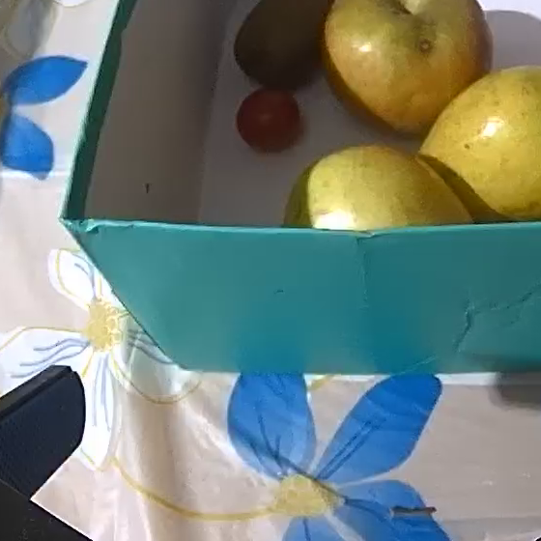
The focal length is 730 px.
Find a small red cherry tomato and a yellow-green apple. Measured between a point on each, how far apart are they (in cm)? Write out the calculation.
Small red cherry tomato: at (270, 120), depth ≈ 30.5 cm
Yellow-green apple: at (403, 43), depth ≈ 26.9 cm
Offset in the image plane ≈ 5.8 cm
Depth offset = 30.5 - 26.9 = 3.6 cm
Total distance = √(offset in the image plane² + depth offset²) = √(5.8² + 3.6²) = 6.8 cm
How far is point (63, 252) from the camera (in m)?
0.303
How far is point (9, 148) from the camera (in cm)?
34.1
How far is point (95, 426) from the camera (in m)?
0.259
